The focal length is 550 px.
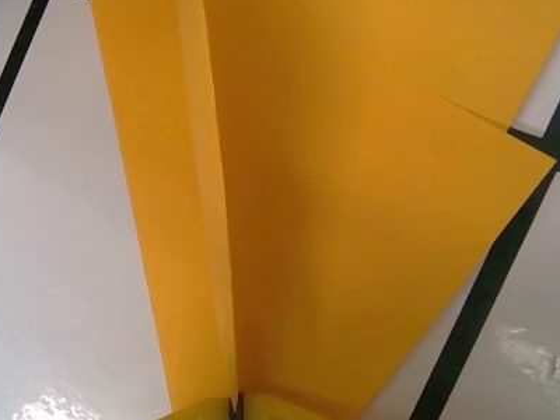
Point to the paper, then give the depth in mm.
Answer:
(339,163), 93 mm

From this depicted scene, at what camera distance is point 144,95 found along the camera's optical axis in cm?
10.3

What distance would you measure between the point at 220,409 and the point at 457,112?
0.059 meters

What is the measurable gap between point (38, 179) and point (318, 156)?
56 millimetres

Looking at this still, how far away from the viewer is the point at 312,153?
0.306 ft

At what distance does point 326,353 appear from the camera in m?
0.092

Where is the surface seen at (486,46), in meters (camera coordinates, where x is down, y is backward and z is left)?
(-0.026, -0.091, -0.032)

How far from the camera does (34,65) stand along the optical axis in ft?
0.360

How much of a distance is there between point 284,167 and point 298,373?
34 mm

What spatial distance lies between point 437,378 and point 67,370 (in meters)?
0.067

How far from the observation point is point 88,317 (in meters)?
0.102

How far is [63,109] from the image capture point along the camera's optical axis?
0.107 m

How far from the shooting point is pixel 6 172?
108 mm

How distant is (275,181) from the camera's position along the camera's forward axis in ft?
0.309

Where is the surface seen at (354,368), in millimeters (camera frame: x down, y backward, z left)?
(26, -91, -12)
